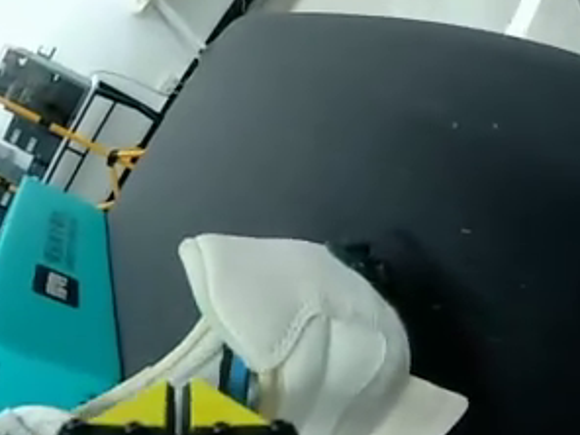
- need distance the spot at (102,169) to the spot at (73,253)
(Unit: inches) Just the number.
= 111.0
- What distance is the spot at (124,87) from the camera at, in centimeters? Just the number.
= 280.8
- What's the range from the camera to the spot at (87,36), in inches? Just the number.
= 99.2
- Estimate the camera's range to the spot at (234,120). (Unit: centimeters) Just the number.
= 43.8
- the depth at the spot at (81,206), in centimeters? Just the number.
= 61.9
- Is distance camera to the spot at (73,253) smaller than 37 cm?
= no
